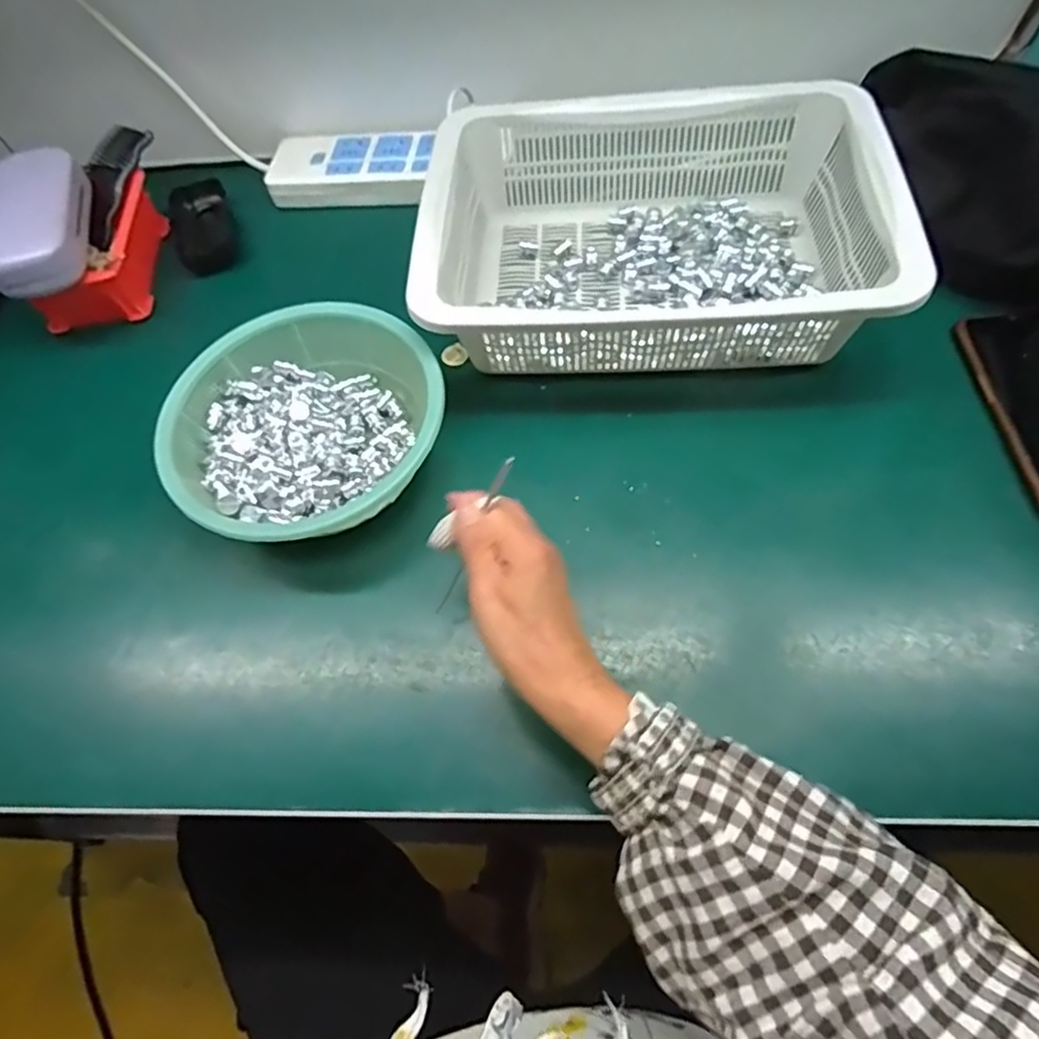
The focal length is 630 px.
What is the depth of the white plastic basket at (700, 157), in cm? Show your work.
Edge pixels: (408, 260), (923, 226)
True size ~ 39.4 cm
Apparent size = sqrt((923 - 408)**2 + (260 - 226)**2) = 516 px
Depth = focal length * true size / apparent size = 630 * 39.4 / 516 = 48.1 cm
